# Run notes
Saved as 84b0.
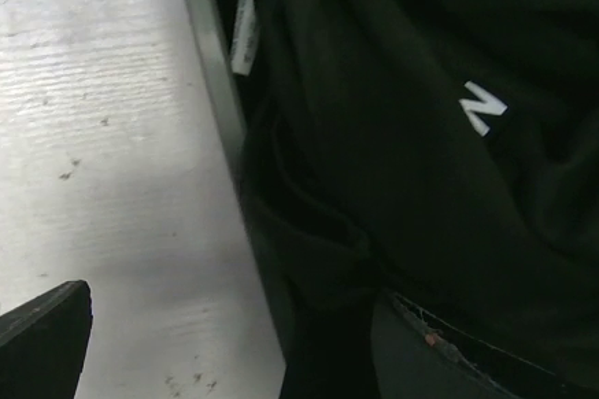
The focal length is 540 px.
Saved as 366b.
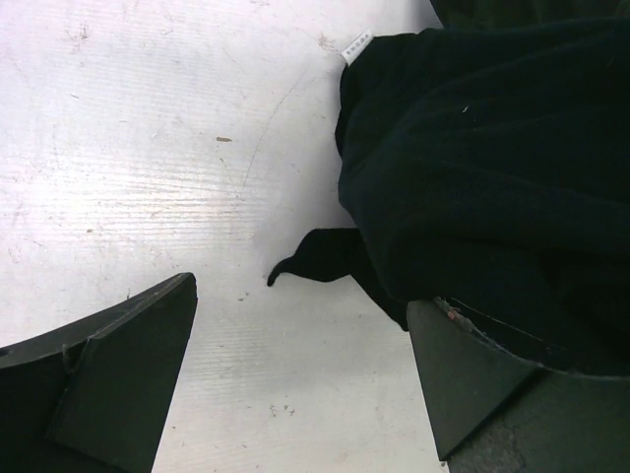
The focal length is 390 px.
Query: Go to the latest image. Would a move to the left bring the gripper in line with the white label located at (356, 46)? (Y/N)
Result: N
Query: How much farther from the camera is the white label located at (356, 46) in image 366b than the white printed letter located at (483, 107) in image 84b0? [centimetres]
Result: 22.2 cm
